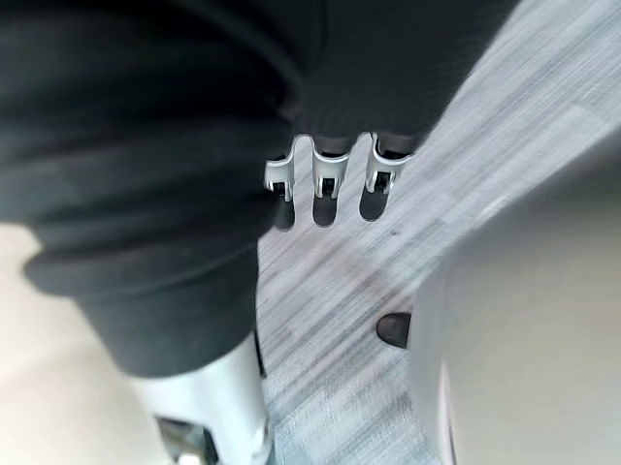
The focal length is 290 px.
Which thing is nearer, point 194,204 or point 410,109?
point 194,204

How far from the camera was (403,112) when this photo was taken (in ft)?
0.260

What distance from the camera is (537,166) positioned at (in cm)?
51.3

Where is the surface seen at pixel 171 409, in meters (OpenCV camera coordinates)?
(-0.033, 0.041, 0.073)

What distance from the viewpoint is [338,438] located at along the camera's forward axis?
531 millimetres

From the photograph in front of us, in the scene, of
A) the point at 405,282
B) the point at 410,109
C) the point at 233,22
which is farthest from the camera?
the point at 405,282

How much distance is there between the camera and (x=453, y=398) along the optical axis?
0.381ft

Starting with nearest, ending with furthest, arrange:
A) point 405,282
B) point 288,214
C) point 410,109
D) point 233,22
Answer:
point 233,22, point 410,109, point 288,214, point 405,282

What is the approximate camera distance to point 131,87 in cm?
4.4

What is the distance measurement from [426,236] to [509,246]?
47.2cm

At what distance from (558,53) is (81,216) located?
2.602 ft

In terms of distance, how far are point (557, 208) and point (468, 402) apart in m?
0.075

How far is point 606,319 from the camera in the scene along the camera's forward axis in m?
0.078

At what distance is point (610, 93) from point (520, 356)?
683 millimetres

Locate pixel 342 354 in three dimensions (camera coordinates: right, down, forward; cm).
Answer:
(7.3, 20.8, 55.7)

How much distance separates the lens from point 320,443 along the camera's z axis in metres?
0.540

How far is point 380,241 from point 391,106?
513mm

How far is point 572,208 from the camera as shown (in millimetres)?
87

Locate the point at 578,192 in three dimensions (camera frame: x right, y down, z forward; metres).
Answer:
(0.082, -0.016, 0.087)

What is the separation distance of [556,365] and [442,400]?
0.049 metres

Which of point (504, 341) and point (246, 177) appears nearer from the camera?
point (246, 177)

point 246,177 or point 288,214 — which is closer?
point 246,177

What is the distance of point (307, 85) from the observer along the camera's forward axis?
6.4cm
